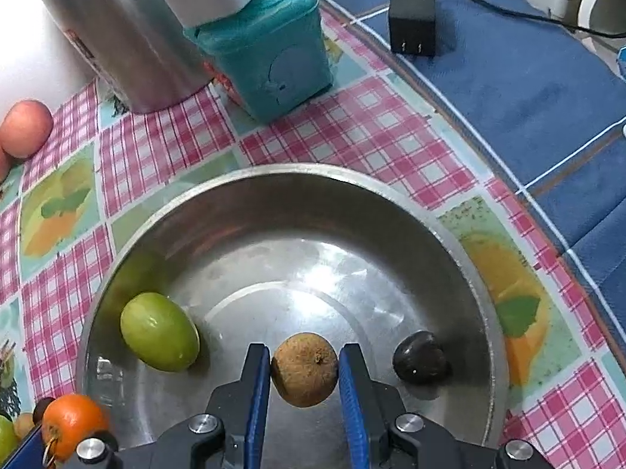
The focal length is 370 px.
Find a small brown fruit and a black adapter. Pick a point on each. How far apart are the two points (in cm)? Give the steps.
Small brown fruit: pixel (303, 361), depth: about 12.5 cm
Black adapter: pixel (413, 3), depth: about 23.3 cm
Gap across the image: about 26.0 cm
Depth gap = 23.3 - 12.5 = 10.8 cm
Straight-line distance = sqrt(gap across the image^2 + depth gap^2) = sqrt(26.0^2 + 10.8^2) = 28.2 cm
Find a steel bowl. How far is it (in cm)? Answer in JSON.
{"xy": [266, 253], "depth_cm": 22.4}
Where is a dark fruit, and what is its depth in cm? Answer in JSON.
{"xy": [419, 361], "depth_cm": 16.3}
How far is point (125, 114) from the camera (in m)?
0.326
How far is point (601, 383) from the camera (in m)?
0.145
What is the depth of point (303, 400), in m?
0.124
